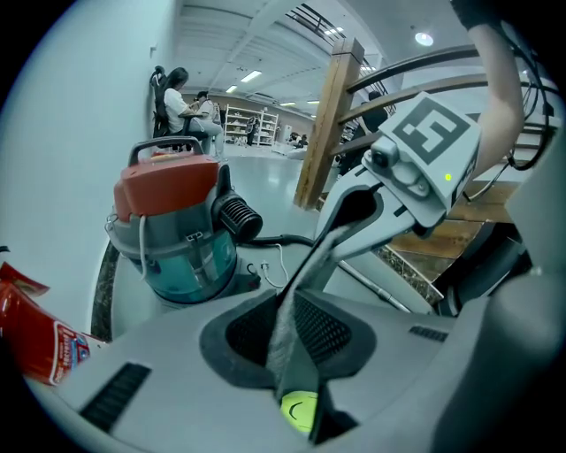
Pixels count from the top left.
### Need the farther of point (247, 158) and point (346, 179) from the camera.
point (247, 158)

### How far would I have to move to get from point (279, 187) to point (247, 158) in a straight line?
1.467m

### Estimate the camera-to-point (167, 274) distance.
0.217m

